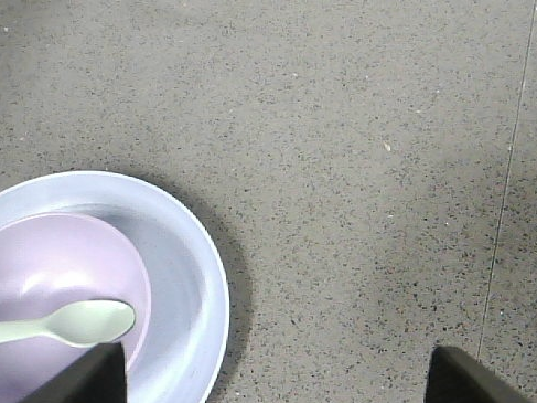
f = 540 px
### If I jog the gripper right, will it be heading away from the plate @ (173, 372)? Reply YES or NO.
YES

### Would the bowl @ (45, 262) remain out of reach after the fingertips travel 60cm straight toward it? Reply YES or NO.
NO

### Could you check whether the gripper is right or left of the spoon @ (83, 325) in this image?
right

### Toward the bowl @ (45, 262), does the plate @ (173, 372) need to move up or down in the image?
up

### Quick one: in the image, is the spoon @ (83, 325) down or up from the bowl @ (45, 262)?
down

